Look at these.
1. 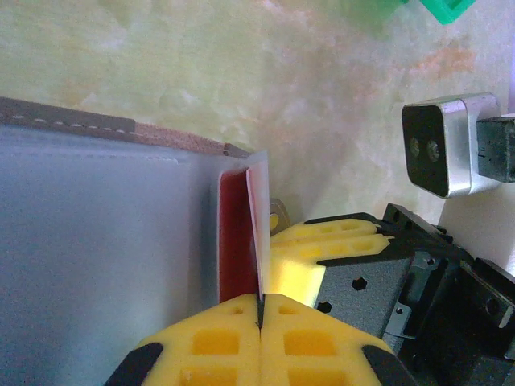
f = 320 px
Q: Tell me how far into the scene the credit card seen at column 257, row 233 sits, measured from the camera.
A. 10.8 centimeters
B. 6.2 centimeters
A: A
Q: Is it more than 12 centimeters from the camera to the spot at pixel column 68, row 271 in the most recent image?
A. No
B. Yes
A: A
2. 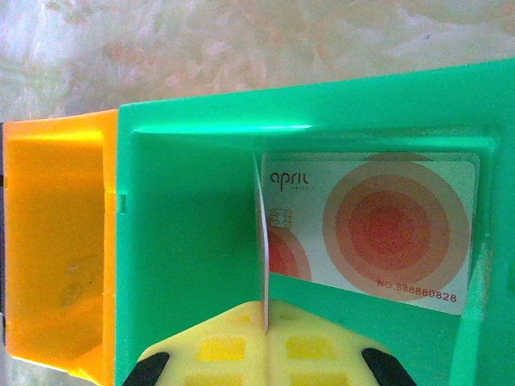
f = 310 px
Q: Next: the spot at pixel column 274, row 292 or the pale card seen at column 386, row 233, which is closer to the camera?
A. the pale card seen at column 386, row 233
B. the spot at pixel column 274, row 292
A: A
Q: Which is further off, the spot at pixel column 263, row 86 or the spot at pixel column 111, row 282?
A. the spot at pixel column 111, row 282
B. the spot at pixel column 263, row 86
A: B
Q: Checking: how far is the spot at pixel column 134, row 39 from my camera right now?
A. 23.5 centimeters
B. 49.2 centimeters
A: A
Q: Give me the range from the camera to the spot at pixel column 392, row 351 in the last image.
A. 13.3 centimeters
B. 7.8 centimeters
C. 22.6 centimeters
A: A
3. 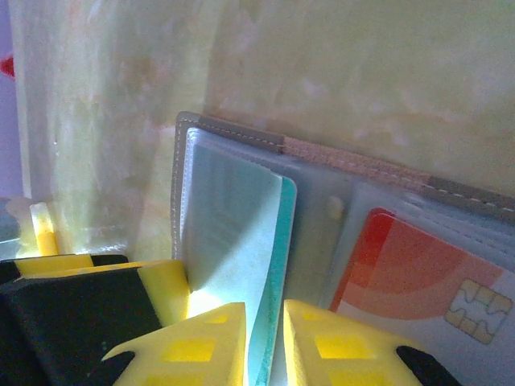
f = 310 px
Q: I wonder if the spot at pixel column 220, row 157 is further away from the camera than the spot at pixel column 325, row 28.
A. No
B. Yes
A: B
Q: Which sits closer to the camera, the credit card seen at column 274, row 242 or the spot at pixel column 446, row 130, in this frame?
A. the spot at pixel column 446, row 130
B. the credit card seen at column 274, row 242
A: A
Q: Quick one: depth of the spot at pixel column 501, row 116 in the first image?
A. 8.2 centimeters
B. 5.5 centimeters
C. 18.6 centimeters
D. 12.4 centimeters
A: D
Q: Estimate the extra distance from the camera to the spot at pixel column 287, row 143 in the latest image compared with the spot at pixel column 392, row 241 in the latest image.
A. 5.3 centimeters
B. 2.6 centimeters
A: B
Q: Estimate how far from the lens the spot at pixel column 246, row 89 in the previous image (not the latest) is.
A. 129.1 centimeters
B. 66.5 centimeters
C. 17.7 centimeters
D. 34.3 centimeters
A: C
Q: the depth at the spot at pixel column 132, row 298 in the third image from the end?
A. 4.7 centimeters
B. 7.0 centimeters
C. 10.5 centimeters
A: C
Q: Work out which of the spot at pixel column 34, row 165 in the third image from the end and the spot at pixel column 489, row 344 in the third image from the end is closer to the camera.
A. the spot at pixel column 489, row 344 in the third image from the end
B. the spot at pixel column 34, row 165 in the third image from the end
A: B
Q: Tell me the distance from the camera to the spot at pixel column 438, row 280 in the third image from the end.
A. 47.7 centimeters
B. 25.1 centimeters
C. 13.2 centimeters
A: C
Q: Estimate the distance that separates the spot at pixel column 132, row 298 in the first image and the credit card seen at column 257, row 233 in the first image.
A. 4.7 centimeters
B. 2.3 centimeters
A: A
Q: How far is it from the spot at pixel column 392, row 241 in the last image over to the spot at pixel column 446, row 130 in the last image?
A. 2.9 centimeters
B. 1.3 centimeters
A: A
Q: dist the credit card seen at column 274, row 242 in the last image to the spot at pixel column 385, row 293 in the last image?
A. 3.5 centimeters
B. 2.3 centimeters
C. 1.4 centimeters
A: A
